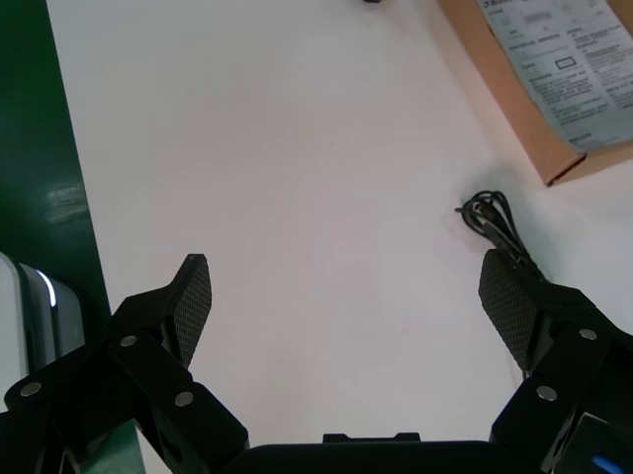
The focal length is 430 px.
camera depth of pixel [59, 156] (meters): 1.10
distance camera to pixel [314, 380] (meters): 0.30
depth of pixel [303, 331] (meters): 0.31
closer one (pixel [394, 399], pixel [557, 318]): pixel [557, 318]
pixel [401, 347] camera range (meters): 0.32
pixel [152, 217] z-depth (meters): 0.33
